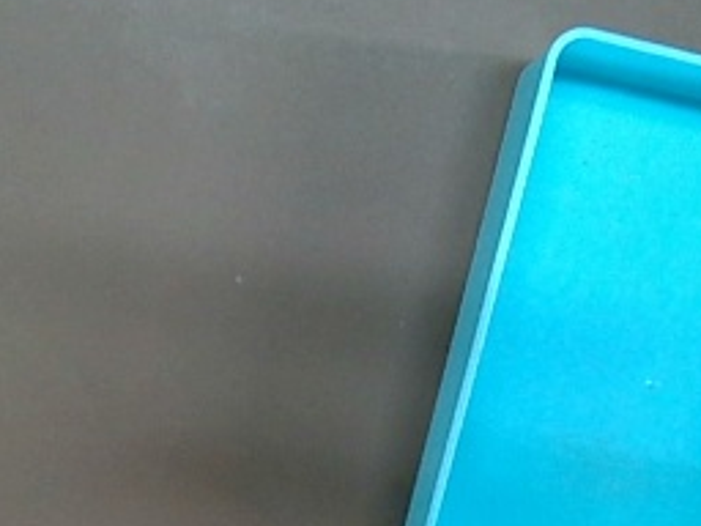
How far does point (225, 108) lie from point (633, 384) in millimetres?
259

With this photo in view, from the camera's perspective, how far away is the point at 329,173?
21.70 inches

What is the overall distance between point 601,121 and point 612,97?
0.042 ft

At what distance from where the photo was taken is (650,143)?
1.817 ft

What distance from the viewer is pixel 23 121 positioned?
541 millimetres

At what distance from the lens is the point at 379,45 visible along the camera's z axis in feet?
1.78

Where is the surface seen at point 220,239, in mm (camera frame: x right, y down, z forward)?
(-68, -11, 554)

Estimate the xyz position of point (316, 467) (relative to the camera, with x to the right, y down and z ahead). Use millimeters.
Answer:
(-19, 112, 574)

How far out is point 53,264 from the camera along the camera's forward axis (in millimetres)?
552

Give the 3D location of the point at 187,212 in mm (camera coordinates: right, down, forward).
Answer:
(-84, -25, 551)

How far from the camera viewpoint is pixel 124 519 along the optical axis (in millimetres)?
574

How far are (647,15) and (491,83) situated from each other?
3.25 inches

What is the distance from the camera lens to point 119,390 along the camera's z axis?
22.18 inches

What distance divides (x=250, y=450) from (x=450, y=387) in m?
0.12

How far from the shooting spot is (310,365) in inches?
22.26

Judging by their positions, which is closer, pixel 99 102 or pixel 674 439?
pixel 99 102

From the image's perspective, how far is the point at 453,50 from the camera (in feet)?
1.79

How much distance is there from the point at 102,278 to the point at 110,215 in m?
0.03

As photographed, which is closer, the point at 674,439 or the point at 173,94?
the point at 173,94

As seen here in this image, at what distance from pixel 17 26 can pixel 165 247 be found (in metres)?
0.13
